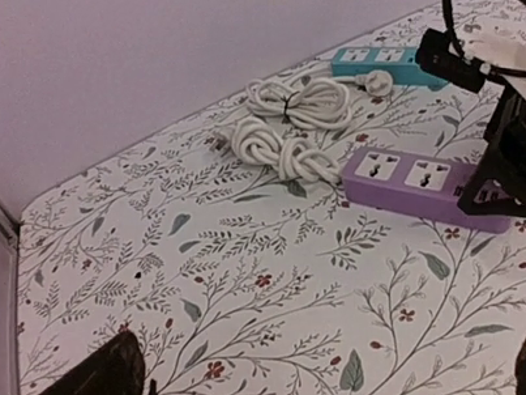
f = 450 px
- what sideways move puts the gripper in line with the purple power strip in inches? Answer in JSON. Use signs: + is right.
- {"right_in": 2.6}
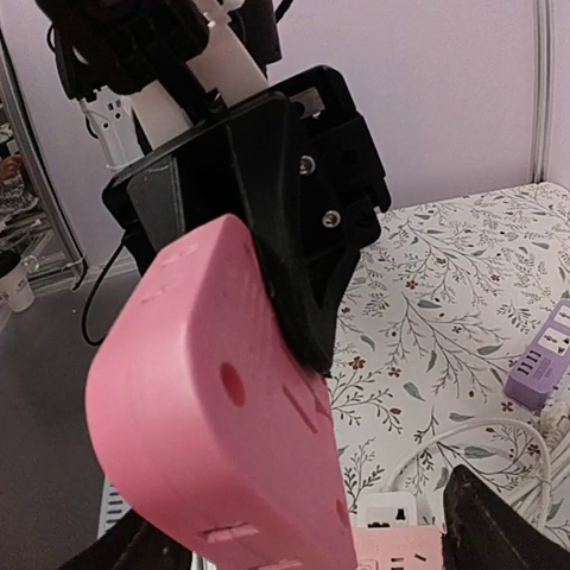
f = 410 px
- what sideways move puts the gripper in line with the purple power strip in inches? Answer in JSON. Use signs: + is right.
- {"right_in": 9.8}
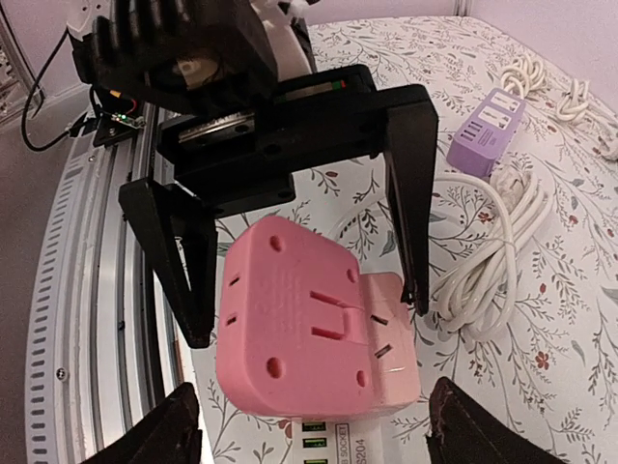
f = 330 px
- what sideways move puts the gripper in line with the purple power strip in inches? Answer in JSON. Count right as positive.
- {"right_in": 6.6}
